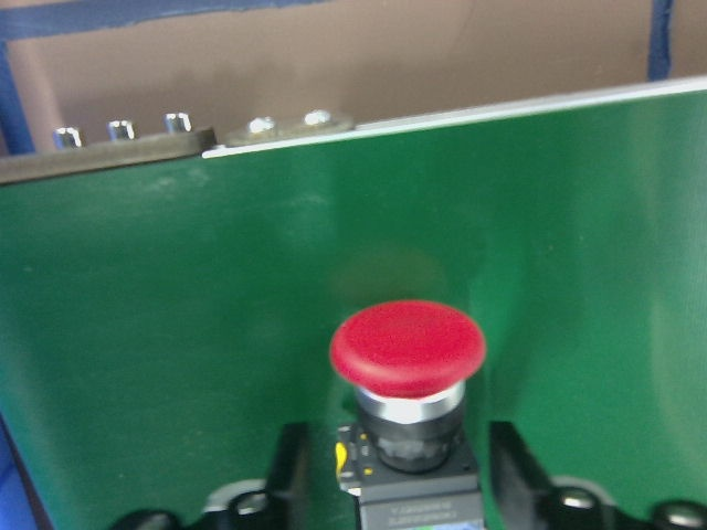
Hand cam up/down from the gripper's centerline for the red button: up
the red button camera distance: 5 in
